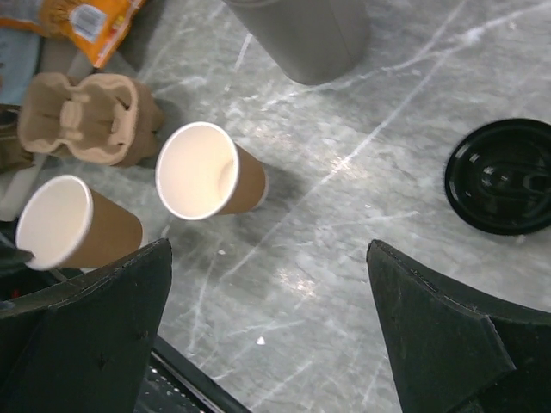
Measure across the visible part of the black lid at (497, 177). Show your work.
Real span ~ 8.7 cm
Opposite edges: (497, 121), (497, 234)
Span in pixels = 234 - 121 = 113 px
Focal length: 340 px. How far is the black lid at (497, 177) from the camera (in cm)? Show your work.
Depth = focal length * real span / span in pixels = 340 * 8.7 / 113 = 26.2 cm
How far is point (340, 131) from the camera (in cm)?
34.8
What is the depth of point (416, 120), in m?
0.32
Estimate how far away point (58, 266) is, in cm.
29.7
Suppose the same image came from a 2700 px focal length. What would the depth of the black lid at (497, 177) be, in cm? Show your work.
Depth = focal length * real span / span in pixels = 2700 * 8.7 / 113 = 207.9 cm
